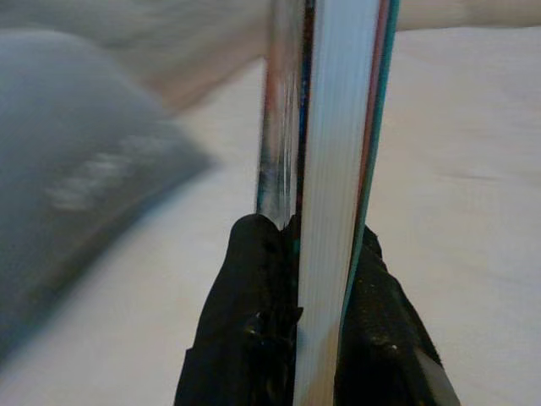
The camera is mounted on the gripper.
**Question:** 0.2 metres — is the point at 472,205 closer than that to the camera?
**Answer:** no

**Question:** Which one is less deep in the scene, the point at 463,26 or the point at 203,165?
**Answer:** the point at 203,165

**Question:** Say the depth of the point at 167,142. Measure in m.
**Answer:** 0.359 metres

**Question:** Quick check: how far is the point at 203,165 from the point at 472,205 (m)?
**Answer:** 0.295 metres

**Question:** Distance of the point at 35,70 from the lens (m)?
**Answer:** 0.288 metres

